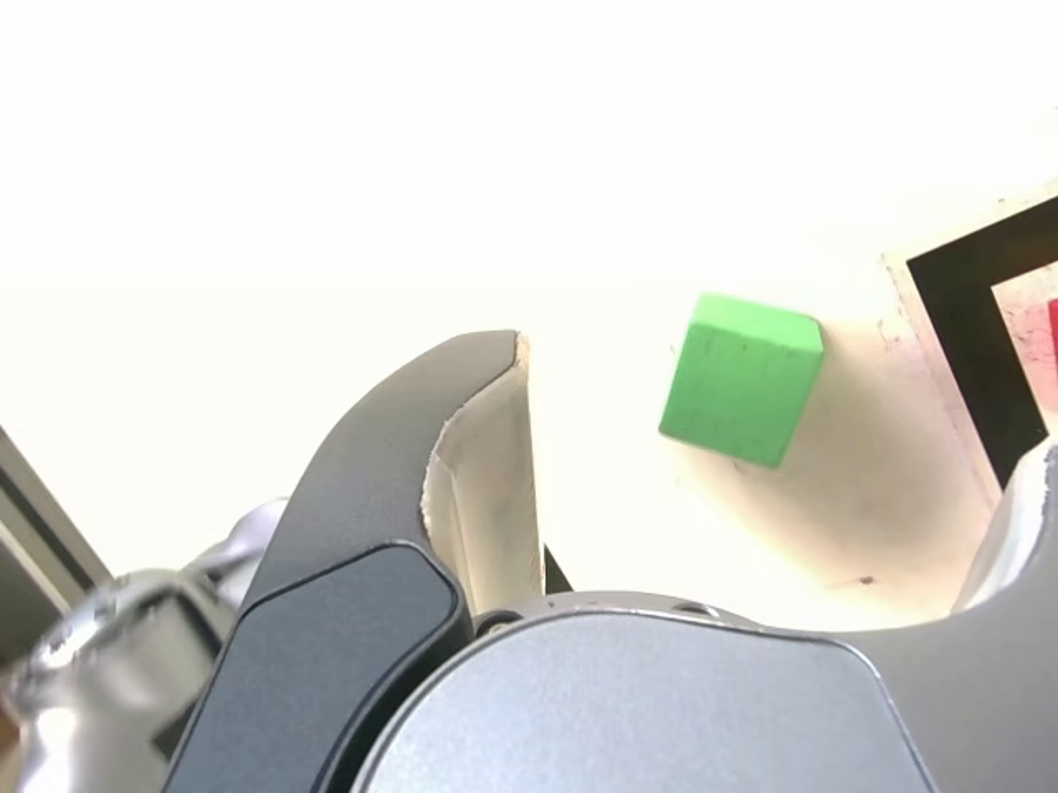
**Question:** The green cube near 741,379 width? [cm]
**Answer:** I'd say 4.0 cm.

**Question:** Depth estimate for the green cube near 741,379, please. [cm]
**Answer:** About 19.3 cm.

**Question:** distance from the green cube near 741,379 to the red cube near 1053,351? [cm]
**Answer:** About 10.1 cm apart.

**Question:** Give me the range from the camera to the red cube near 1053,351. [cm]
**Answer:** About 19.9 cm.

